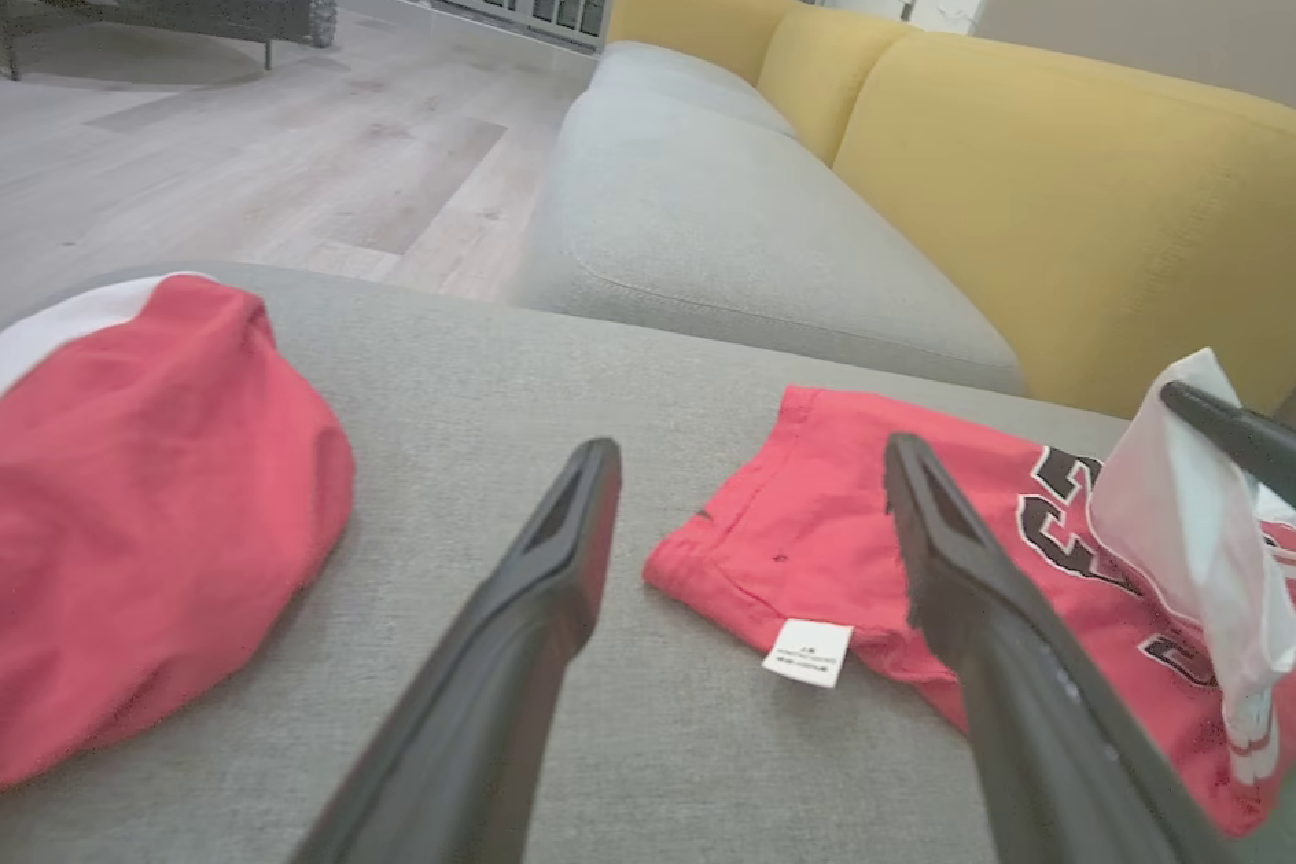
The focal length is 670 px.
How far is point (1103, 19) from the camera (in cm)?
131.4
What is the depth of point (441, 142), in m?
1.921
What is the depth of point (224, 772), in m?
0.169
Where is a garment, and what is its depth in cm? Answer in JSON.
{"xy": [785, 550], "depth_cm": 29.3}
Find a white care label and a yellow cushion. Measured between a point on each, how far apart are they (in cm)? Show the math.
White care label: at (805, 660), depth ≈ 23.3 cm
Yellow cushion: at (829, 41), depth ≈ 190.9 cm
Difference across the image ≈ 113.8 cm
Depth difference = 190.9 - 23.3 = 167.6 cm
Distance = √(difference across the image² + depth difference²) = √(113.8² + 167.6²) = 202.6 cm
